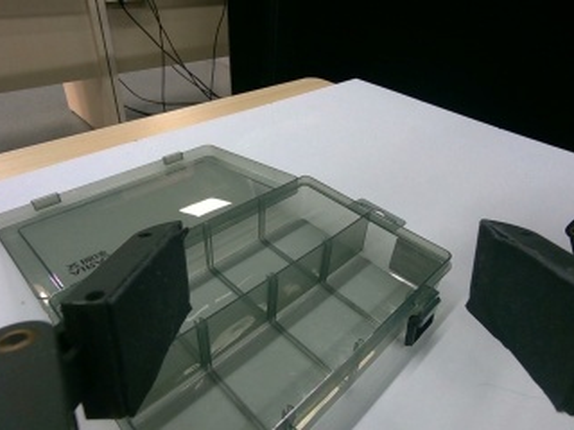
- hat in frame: no
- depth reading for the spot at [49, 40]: 133.8 centimeters
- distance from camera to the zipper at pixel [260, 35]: not found
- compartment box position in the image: [278, 276]
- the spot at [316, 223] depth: 32.4 centimeters
